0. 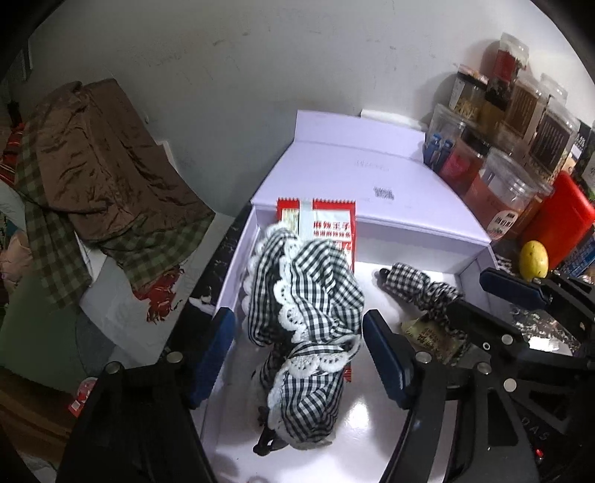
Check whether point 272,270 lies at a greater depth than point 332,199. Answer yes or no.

no

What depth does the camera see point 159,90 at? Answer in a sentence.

It's roughly 41.0 cm from the lens.

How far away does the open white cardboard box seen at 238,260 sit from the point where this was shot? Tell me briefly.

Depth: 15.1 cm.

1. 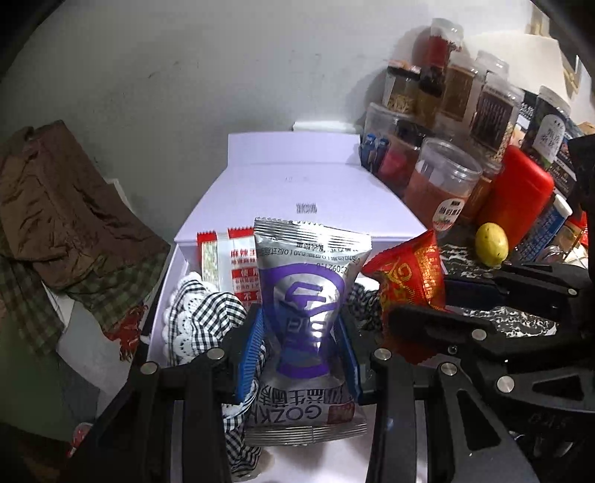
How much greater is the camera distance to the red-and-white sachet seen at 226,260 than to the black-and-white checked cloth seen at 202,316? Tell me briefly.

Looks like 4.9 cm.

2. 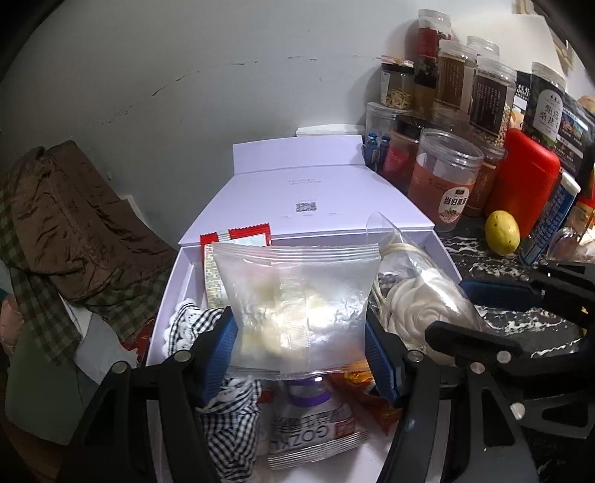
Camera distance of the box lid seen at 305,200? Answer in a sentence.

Its depth is about 22.5 cm.

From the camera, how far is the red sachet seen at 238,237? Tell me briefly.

Depth: 17.6 cm.

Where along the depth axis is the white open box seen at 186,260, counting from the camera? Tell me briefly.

About 18.0 cm from the camera.

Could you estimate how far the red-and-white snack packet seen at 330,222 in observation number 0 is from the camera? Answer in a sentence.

I'd say 16.5 cm.

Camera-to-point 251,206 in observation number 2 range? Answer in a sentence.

That's 22.6 cm.

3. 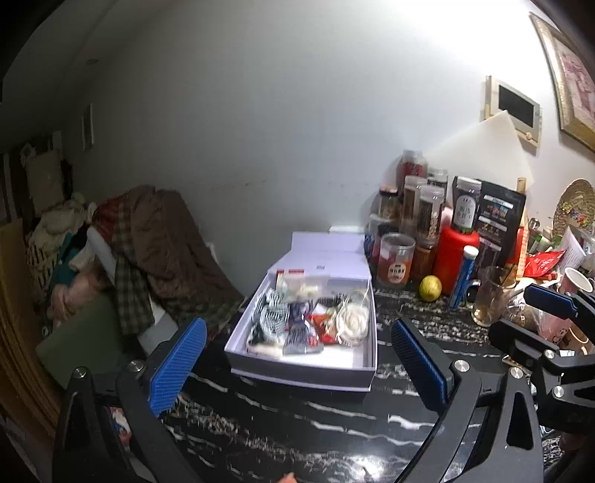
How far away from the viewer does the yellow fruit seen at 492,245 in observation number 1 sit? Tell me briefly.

Estimated at 21.1 cm.

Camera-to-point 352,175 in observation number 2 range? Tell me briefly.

Around 29.8 cm.

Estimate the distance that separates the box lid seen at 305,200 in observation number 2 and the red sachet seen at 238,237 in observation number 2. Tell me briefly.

Somewhere around 8.4 cm.

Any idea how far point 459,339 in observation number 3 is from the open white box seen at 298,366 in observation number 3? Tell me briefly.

Close to 32.0 cm.

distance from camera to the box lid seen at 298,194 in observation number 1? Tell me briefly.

23.8 cm, roughly.

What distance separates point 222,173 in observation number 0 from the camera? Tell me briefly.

Somewhere near 61.0 cm.

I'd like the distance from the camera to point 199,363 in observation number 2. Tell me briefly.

Looks like 7.0 cm.

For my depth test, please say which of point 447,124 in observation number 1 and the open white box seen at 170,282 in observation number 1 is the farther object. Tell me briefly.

Point 447,124 in observation number 1, by depth.

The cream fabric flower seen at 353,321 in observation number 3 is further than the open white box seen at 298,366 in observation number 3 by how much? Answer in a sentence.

The gap is 8.5 cm.

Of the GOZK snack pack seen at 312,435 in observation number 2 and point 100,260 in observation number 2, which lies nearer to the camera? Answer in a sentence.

It's the GOZK snack pack seen at 312,435 in observation number 2.

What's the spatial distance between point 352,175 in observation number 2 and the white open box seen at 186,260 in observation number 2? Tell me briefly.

Straight line: 23.8 cm.

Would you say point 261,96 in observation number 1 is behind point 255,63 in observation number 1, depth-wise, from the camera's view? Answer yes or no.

yes

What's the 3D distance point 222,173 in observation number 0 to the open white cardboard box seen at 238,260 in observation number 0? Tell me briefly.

Around 54.3 cm, point to point.

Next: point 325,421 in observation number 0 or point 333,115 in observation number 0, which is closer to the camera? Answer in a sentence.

The closer one is point 325,421 in observation number 0.

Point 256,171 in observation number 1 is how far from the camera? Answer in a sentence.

That's 31.3 cm.

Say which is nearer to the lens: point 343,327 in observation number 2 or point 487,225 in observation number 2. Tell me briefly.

Point 343,327 in observation number 2, by the look of it.

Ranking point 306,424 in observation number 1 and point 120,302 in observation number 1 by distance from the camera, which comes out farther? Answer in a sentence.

I think point 120,302 in observation number 1.

